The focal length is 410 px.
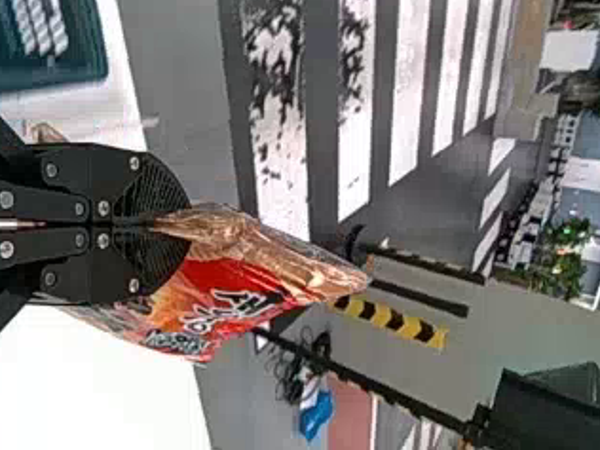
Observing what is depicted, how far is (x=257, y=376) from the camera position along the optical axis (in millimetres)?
2321

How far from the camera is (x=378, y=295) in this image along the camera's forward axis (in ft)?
8.799

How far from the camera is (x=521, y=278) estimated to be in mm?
8691

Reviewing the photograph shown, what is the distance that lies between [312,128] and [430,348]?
4.730ft

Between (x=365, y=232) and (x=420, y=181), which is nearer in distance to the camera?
(x=365, y=232)

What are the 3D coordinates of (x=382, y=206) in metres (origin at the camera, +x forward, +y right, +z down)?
(3.161, 0.639, -0.147)

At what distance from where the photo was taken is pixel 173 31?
4.448 ft

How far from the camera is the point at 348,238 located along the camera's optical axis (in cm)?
282.6

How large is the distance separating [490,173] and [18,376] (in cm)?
671.6

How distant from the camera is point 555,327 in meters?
2.367

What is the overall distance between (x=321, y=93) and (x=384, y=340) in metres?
1.541

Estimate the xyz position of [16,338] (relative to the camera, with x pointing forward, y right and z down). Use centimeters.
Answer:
(49.1, -33.3, 13.4)

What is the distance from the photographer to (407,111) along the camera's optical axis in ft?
10.190

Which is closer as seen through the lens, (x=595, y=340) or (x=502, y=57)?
(x=595, y=340)

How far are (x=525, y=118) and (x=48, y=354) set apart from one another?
6.411 m

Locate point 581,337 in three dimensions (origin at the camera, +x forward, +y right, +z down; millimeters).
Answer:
(2283, 1612, 641)

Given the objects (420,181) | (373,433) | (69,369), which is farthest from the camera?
(373,433)

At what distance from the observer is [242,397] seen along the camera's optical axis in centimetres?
224.2

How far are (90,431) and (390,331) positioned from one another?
2.148m

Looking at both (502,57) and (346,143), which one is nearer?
(346,143)

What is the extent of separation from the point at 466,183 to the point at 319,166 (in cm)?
346.1

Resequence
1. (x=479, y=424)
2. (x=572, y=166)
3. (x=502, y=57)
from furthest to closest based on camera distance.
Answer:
(x=572, y=166), (x=502, y=57), (x=479, y=424)

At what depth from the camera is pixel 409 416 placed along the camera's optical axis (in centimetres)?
554.7
